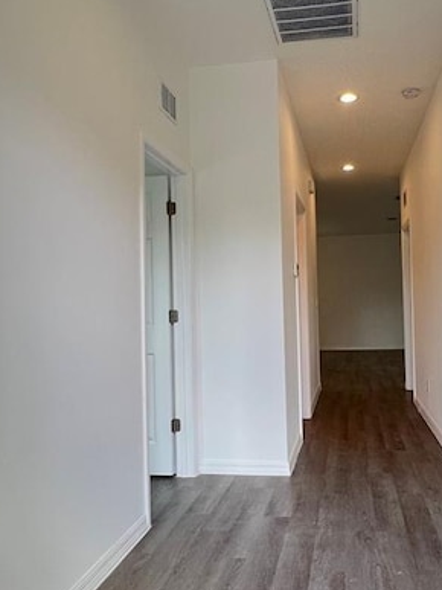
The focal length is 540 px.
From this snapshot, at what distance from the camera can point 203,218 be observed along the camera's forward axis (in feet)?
11.7

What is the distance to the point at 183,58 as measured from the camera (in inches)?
133

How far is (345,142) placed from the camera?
5.13 meters

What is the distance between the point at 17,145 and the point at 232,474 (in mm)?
2443

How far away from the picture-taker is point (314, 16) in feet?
9.48

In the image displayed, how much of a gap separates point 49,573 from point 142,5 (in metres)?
2.55

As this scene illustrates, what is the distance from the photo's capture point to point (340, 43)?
10.5ft

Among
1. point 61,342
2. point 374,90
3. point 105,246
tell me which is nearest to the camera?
point 61,342

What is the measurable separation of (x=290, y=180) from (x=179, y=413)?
1896 millimetres

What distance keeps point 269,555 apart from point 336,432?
2.36 metres

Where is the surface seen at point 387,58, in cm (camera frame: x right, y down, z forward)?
(109, -152, 336)

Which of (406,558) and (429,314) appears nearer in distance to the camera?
(406,558)

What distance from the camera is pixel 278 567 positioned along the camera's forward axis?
2.22 meters

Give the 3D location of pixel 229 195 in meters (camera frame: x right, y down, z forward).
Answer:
(0.07, -0.65, 3.53)

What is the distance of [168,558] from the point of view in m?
2.38

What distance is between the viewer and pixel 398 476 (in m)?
3.29

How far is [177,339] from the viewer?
3473 millimetres

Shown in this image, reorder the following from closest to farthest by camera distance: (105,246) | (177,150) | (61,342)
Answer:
(61,342) → (105,246) → (177,150)

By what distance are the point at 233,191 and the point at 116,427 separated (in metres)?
1.76

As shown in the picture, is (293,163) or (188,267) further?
(293,163)

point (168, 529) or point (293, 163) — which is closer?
point (168, 529)

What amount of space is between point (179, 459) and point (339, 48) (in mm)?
2779

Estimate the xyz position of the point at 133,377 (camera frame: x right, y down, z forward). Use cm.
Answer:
(-40, 39, 262)
